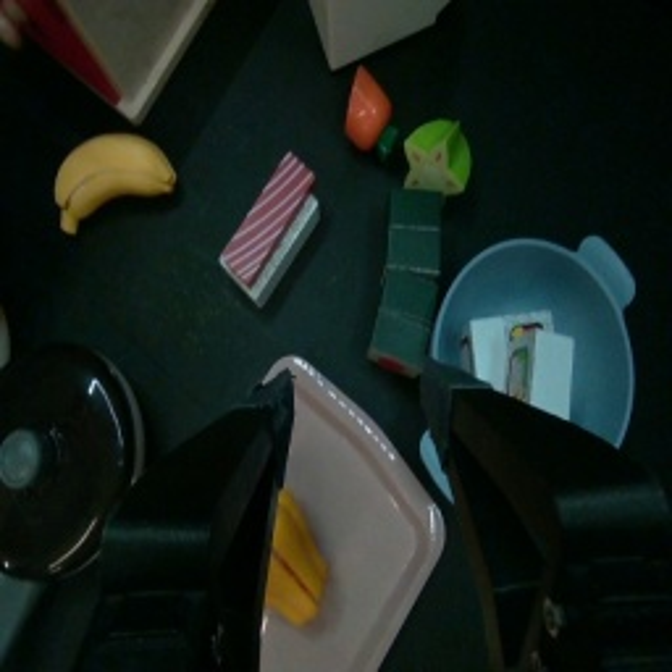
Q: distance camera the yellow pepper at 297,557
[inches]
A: 10.0 in.
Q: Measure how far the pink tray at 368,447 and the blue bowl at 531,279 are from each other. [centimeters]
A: 14.0 cm.
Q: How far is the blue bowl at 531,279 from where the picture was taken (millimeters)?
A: 279 mm.
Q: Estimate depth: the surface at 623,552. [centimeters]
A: 7.1 cm.
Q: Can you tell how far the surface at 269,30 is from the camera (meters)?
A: 0.357 m.
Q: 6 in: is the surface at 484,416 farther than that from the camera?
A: No.
